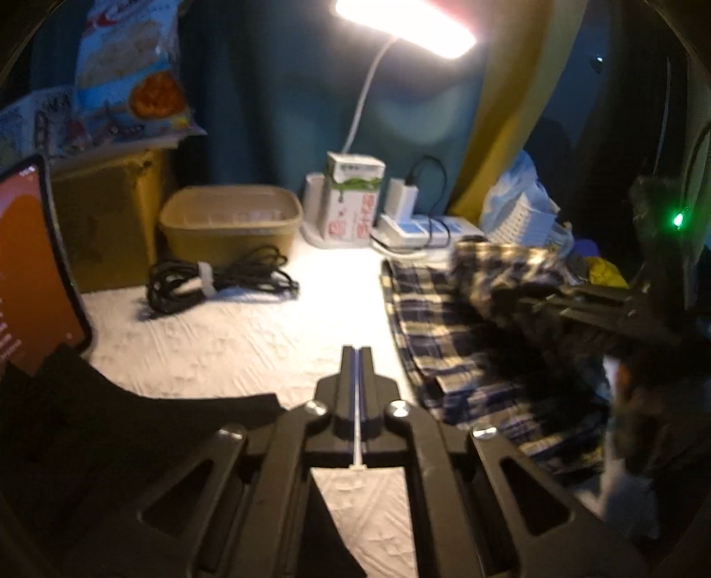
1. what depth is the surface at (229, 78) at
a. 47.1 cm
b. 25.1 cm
b.
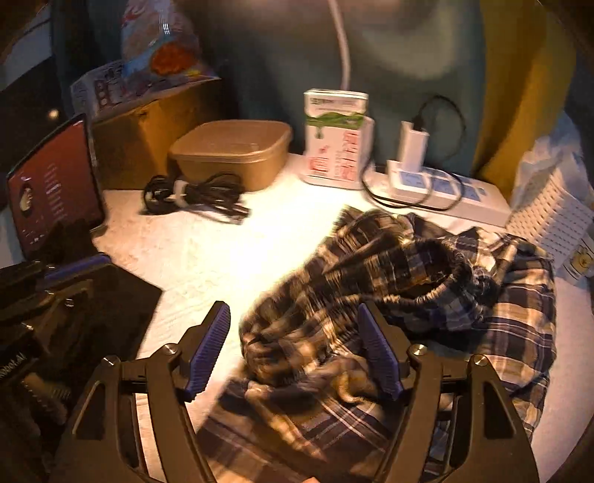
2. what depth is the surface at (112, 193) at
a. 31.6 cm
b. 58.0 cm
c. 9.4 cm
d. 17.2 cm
a.
